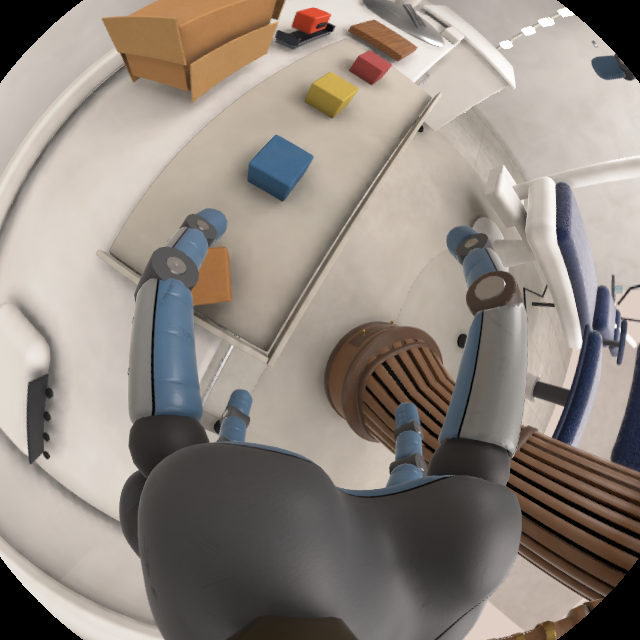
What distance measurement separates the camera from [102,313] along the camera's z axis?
239 millimetres

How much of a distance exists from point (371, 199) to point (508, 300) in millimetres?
295

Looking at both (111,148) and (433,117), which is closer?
(111,148)

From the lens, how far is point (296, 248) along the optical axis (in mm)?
308

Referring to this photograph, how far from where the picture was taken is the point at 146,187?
0.242m

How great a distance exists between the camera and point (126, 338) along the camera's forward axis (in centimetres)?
25.4

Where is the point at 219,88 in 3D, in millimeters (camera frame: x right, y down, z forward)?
(-172, -397, 247)

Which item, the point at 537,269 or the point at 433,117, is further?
the point at 537,269

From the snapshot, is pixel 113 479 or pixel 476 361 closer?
pixel 476 361

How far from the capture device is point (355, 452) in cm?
133.7

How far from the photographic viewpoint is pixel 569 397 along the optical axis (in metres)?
0.718

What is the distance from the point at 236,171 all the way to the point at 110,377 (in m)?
0.344

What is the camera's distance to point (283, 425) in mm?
1179

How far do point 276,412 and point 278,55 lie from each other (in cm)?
135.8

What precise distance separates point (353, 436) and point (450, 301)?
42.70 inches

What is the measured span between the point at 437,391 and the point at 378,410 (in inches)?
9.95

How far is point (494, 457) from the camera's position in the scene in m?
0.039

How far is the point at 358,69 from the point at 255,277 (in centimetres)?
47.5

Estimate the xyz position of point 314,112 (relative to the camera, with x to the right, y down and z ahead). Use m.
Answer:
(-0.009, -0.344, 0.293)

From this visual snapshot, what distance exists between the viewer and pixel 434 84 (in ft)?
2.722

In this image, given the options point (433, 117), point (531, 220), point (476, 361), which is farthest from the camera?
point (433, 117)

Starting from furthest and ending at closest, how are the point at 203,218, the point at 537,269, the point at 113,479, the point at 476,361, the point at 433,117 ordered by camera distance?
the point at 537,269, the point at 433,117, the point at 113,479, the point at 203,218, the point at 476,361

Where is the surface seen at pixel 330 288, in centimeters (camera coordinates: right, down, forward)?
(5.3, -15.8, 119.6)
